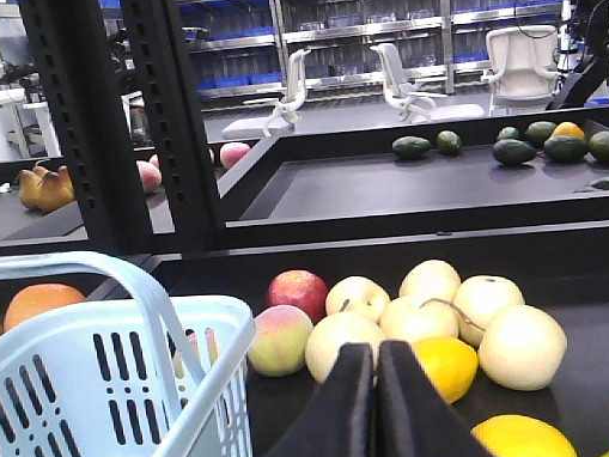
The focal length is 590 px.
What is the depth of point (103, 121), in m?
0.839
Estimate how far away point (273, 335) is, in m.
0.628
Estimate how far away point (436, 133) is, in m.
1.549
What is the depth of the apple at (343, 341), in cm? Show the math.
Physical size ≈ 7.9 cm
Edges: (305, 356), (379, 328)
Size in the image = sqrt((379 - 305)^2 + (356 - 328)^2) = 79 px
Distance = focal length * physical size / size in the image = 590 * 7.9 / 79 = 59.0 cm
